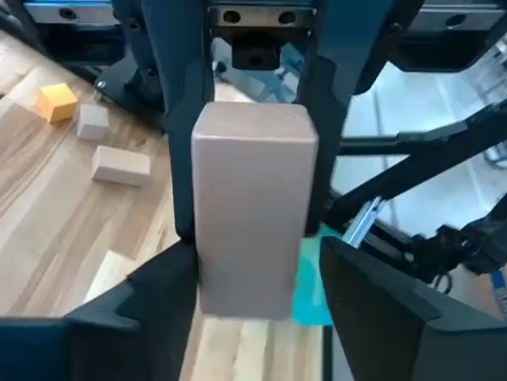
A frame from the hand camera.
**Question:** If someone pokes the right side of the plain tan block located at <255, 138> from the camera's perspective, does it slide farther or closer with respect to the orange block located at <57, 100>?
**Answer:** closer

**Question:** Which wording, closer to or farther from, turns 'the plain tan block located at <255, 138> is ___ the lens than the orange block located at <57, 100>' into a correct statement?
**Answer:** closer to

**Question:** Suppose this photo were printed on window glass so it reads correctly from indoors. Seen from indoors, is the orange block located at <57, 100> to the left or right of the plain tan block located at <255, 138>?
**Answer:** left

**Question:** Suppose a person claims the plain tan block located at <255, 138> is closer to the lens than the orange block located at <57, 100>. Is that person right or wrong?
**Answer:** right

